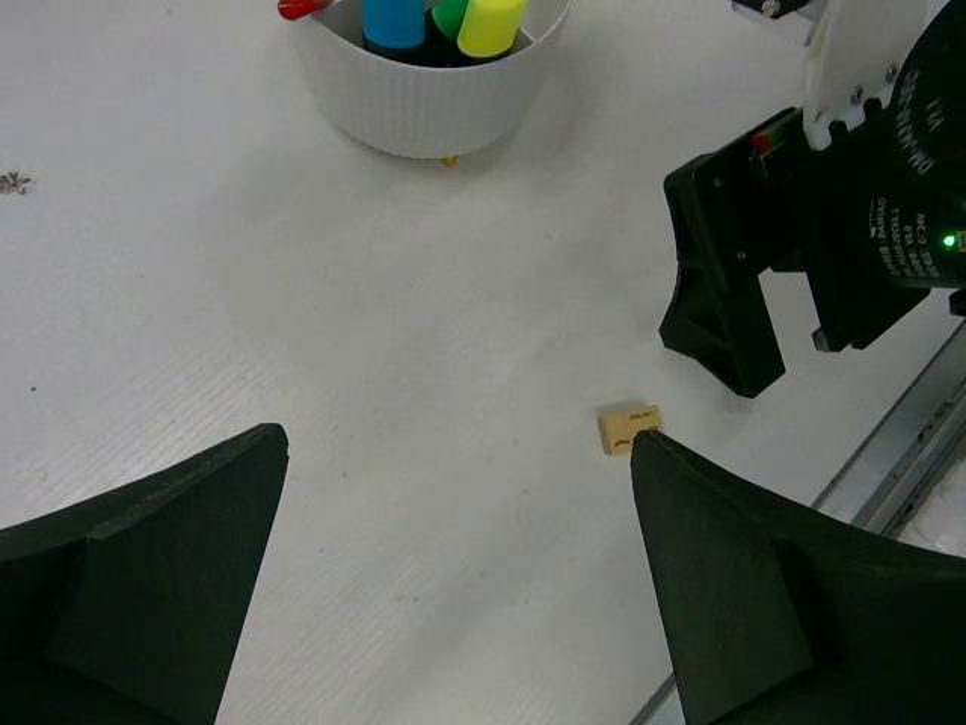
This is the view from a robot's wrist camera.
Q: From the fingertips, how far forward (along the gripper axis) is the blue-capped marker at [394, 23]?
A: around 7 inches
Q: How far do the arm's fingertips sit from the small beige eraser at [619, 426]?
A: around 8 inches
Q: Is the target, the blue-capped marker at [394, 23], left or right of where the fingers are?
A: left
